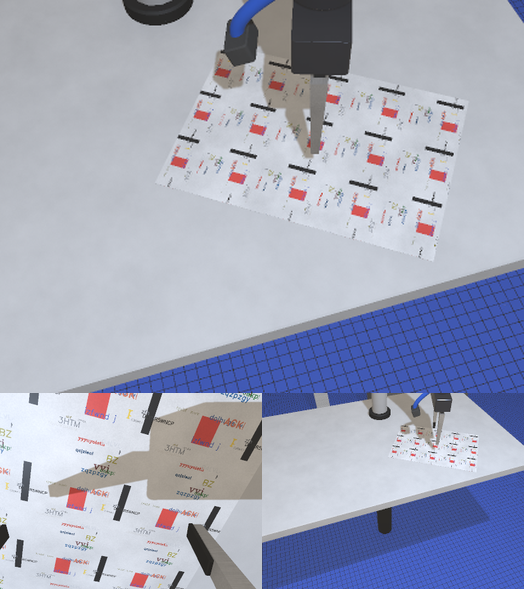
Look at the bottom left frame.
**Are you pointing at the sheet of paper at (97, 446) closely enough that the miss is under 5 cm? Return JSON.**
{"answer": true}

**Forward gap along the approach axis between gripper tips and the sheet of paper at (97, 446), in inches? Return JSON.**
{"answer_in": 1.3}

